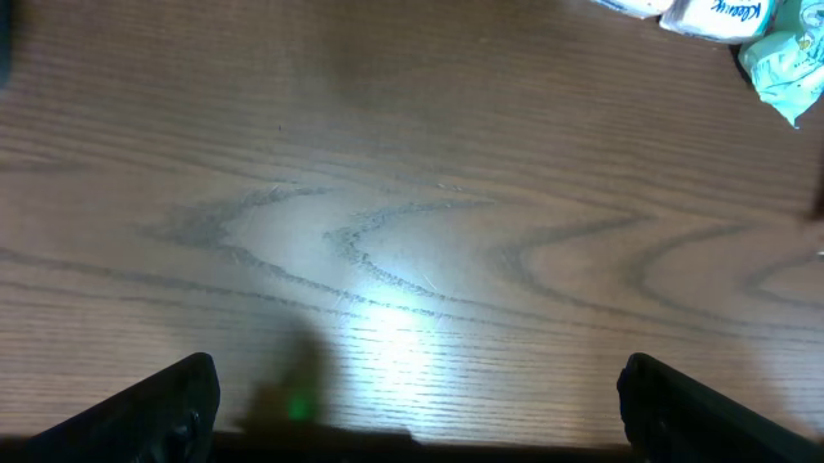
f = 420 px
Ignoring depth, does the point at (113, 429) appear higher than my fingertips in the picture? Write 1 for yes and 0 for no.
0
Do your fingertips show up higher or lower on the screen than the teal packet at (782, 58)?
lower
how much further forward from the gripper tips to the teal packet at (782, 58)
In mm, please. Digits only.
196
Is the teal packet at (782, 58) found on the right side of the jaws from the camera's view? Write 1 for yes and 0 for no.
1
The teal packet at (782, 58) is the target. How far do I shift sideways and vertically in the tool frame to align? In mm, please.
right by 219; up by 57
